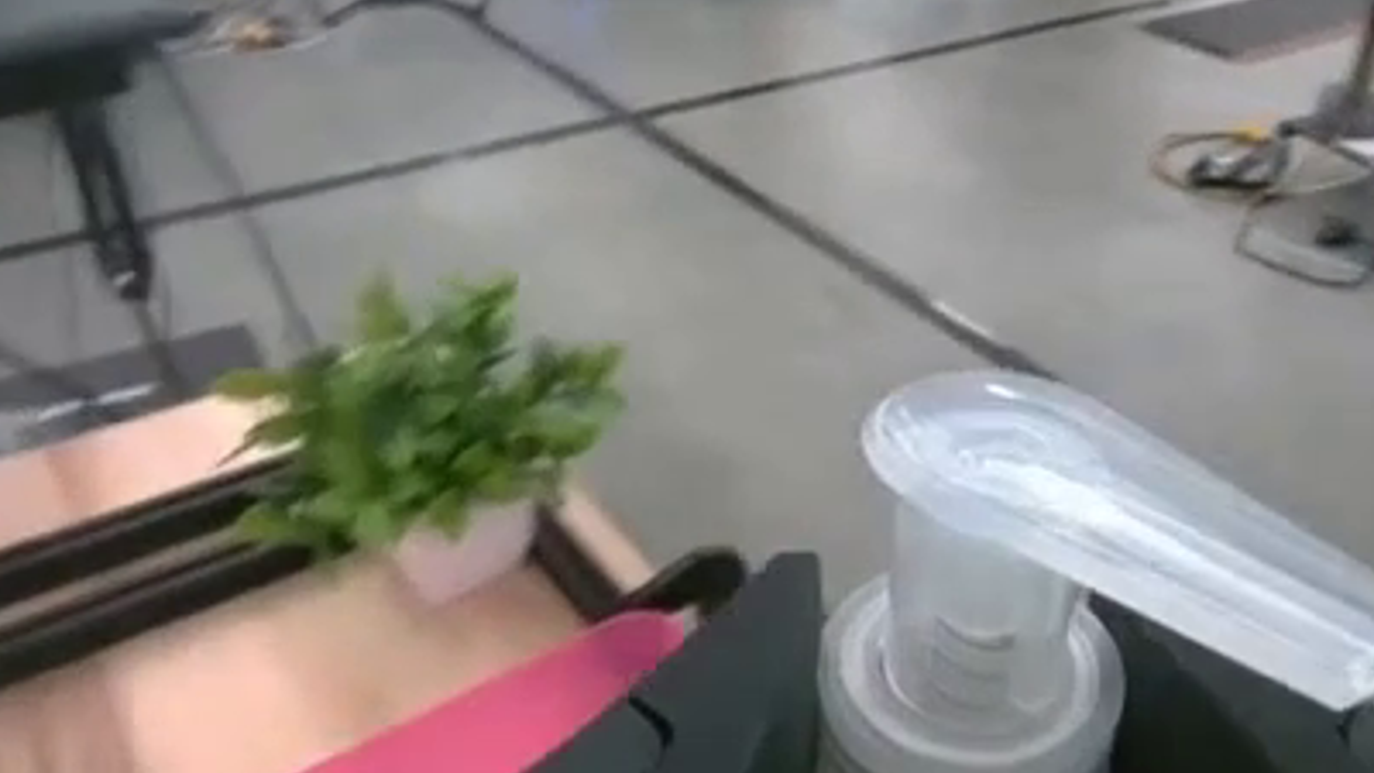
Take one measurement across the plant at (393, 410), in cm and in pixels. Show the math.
Real size ≈ 15.6 cm
Edge pixels: (250, 435), (612, 373)
Apparent size = sqrt((612 - 250)^2 + (435 - 373)^2) = 367 px
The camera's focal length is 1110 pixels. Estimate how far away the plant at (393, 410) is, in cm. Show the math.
Depth = focal length * real size / apparent size = 1110 * 15.6 / 367 = 47.2 cm
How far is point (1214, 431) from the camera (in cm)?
210.5
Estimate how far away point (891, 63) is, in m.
3.765
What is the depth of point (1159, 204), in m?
2.906
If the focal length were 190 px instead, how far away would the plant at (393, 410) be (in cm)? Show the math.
Depth = focal length * real size / apparent size = 190 * 15.6 / 367 = 8.1 cm
